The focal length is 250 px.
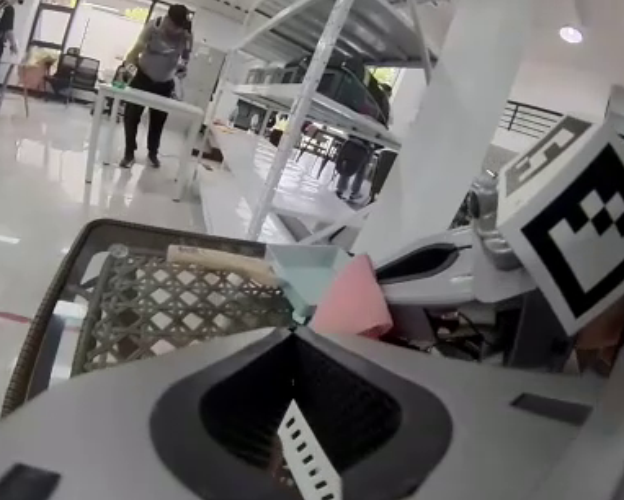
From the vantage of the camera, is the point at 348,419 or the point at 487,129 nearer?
the point at 348,419

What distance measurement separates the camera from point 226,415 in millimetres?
71

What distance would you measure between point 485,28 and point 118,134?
12.747 feet

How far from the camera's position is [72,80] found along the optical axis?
252.8 centimetres

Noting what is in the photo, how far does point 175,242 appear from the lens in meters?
0.409

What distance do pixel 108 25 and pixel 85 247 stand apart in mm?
5671

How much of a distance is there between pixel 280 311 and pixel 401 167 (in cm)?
73.7

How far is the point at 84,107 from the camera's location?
2819mm

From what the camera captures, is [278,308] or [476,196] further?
[278,308]

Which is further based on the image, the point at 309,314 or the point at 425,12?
the point at 425,12

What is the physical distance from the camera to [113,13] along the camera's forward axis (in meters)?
2.339

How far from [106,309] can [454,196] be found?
3.398 ft

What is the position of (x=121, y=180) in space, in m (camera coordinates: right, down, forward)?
(-1.654, -0.551, 1.709)

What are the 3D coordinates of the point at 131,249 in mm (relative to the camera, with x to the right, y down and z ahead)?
(-289, 8, 338)

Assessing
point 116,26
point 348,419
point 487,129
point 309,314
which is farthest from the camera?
point 116,26

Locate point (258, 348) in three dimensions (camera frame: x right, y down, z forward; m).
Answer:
(-0.020, 0.039, 0.093)

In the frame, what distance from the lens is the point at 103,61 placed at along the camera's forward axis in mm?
2737

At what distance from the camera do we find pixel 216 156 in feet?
9.532

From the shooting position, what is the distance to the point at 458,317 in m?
0.131

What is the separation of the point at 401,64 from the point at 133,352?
4.777 feet

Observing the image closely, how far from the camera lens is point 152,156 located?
2.272 m

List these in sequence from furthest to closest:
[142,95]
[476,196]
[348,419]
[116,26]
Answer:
[116,26], [142,95], [476,196], [348,419]

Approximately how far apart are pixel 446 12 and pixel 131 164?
16.575ft
